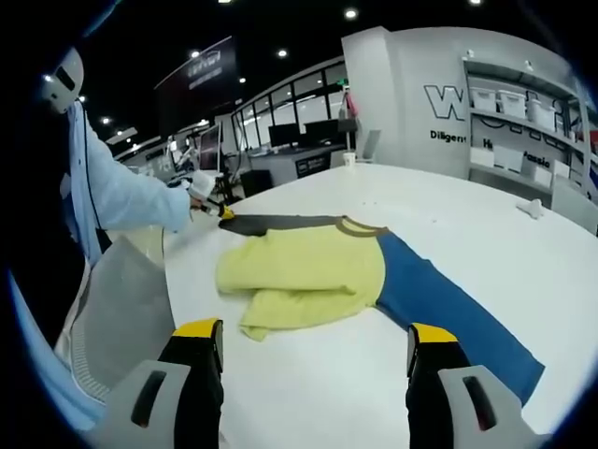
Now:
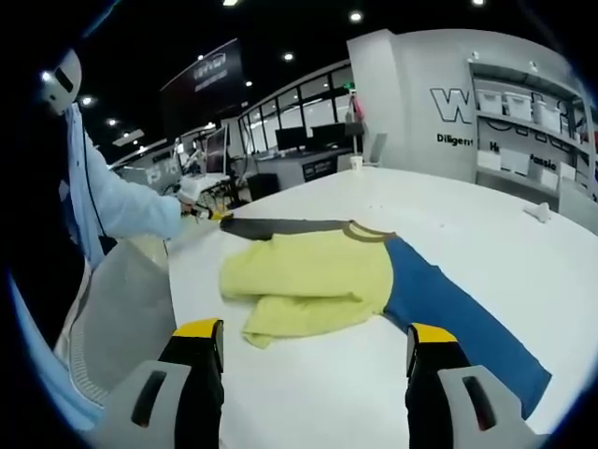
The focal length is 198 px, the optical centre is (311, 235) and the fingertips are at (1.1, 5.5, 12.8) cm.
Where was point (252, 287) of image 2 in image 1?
[248, 282]
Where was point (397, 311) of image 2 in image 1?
[390, 304]
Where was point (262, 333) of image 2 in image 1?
[259, 325]
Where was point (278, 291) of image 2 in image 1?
[274, 285]
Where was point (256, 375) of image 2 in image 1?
[254, 367]
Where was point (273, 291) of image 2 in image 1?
[269, 285]
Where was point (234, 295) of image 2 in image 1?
[231, 289]
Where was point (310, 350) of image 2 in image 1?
[306, 343]
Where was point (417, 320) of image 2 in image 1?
[413, 316]
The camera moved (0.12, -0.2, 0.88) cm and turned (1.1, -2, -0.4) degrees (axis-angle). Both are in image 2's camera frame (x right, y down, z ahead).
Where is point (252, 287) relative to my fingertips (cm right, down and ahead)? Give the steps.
In image 1: (248, 282)
Lens distortion: small
Corrected for the turn = (248, 282) rotated by (-1.1, 2, 0.4) degrees = (255, 285)
Parallax in x = 255 - 252 = 3 px, too small to triangulate
Depth by eye ≈ 30.3 cm
Right of the camera ≈ -9.5 cm
Down from the camera ≈ 8.5 cm
From the fingertips = (right, down, depth) - fingertips = (-9.5, 8.5, 30.3) - (1.1, 5.5, 12.8) = (-10.6, 3.0, 17.5) cm
Between the fingers? no
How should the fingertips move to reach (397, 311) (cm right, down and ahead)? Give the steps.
In image 1: (390, 304)
Lens distortion: too large to triangulate
Depth by eye ≈ 24.3 cm
Right of the camera ≈ 12.1 cm
Down from the camera ≈ 10.6 cm
From the fingertips = (right, down, depth) - fingertips = (12.1, 10.6, 24.3) - (1.1, 5.5, 12.8) = (11.0, 5.1, 11.5) cm
Between the fingers? no
